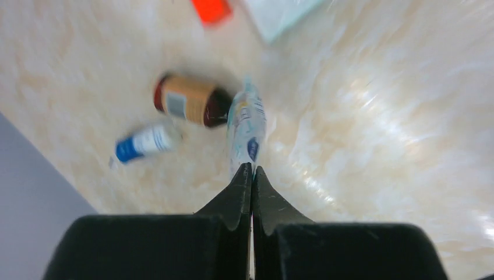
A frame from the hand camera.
A grasp on the white bottle seen at (x=158, y=138) requires a jaw opening of about 3.0 centimeters.
The depth of the white bottle seen at (x=158, y=138) is 28.3 centimeters.
